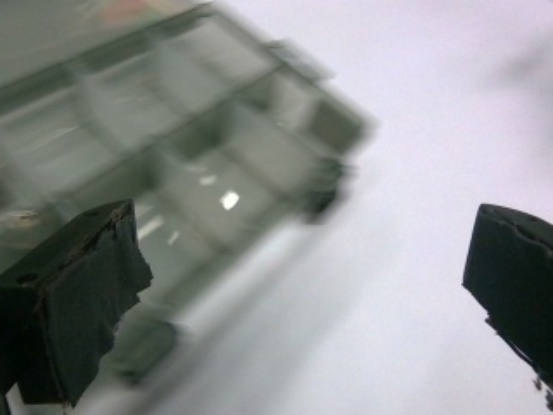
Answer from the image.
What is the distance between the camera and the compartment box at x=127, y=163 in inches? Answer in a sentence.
Seen from the camera, the compartment box at x=127, y=163 lies at a depth of 6.5 inches.
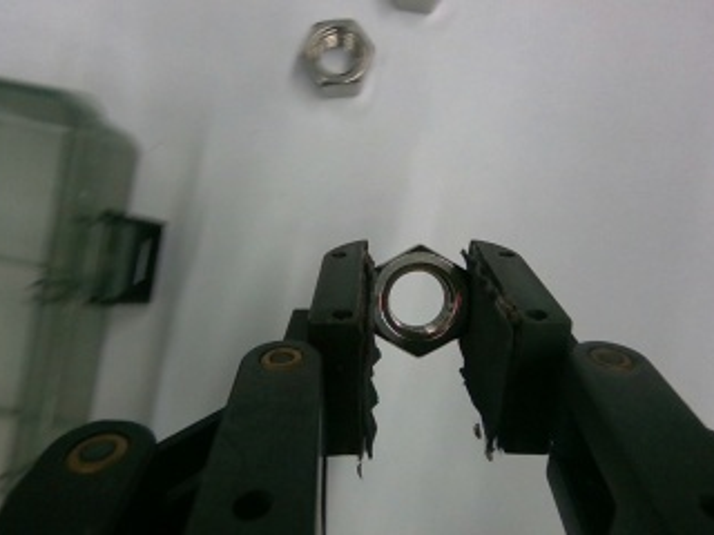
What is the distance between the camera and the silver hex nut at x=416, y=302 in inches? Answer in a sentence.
Seen from the camera, the silver hex nut at x=416, y=302 lies at a depth of 6.4 inches.
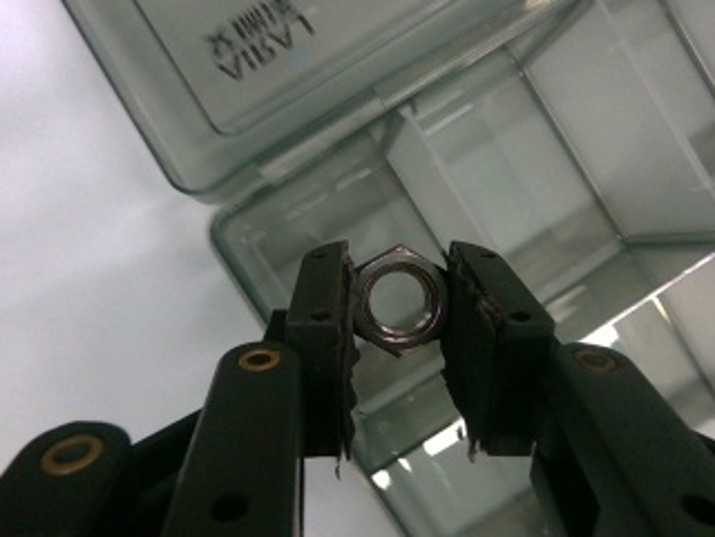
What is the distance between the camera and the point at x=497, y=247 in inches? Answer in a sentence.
Seen from the camera, the point at x=497, y=247 lies at a depth of 5.6 inches.
